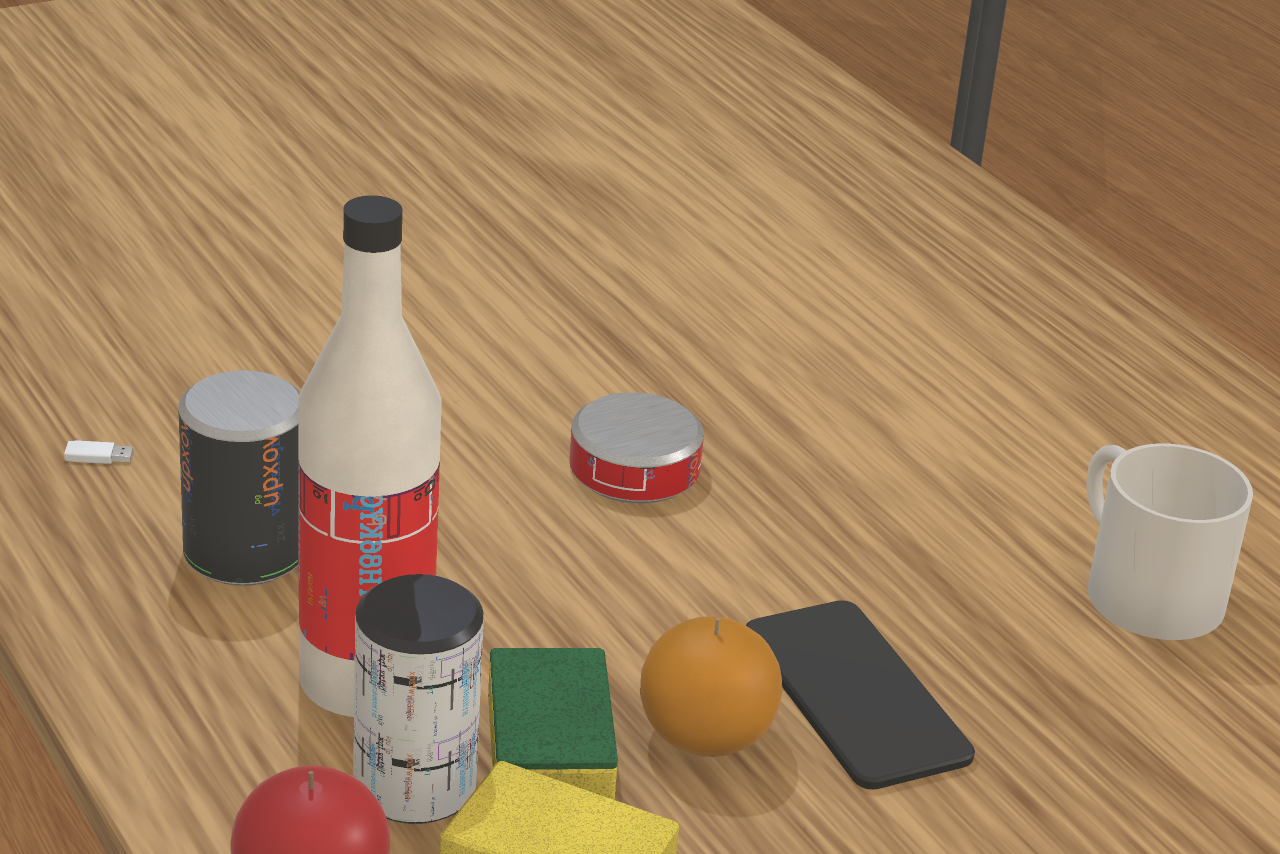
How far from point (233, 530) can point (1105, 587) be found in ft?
1.72

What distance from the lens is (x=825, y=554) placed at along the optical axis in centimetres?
161.2

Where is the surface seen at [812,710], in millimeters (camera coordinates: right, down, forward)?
(98, 161, 1468)

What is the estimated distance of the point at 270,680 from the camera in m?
1.47

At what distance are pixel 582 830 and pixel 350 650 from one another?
0.18m

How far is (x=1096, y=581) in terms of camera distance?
1579 millimetres

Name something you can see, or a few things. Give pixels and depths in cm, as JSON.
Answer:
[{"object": "can", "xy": [417, 696], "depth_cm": 132.5}, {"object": "mug", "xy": [1161, 552], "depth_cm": 152.9}]

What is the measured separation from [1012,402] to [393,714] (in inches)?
24.04

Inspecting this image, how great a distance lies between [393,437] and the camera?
135.1 cm

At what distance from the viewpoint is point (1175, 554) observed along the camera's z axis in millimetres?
1528

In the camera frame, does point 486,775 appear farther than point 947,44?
No

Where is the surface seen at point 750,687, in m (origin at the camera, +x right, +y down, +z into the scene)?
(0.060, 0.141, 1.401)

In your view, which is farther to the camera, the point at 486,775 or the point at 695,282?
the point at 695,282

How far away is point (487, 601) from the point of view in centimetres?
154.7

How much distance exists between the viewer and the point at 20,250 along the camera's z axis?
1.86 meters

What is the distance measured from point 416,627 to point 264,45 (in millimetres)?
980

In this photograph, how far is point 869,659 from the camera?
4.958 ft

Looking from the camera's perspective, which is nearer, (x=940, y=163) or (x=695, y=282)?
(x=695, y=282)
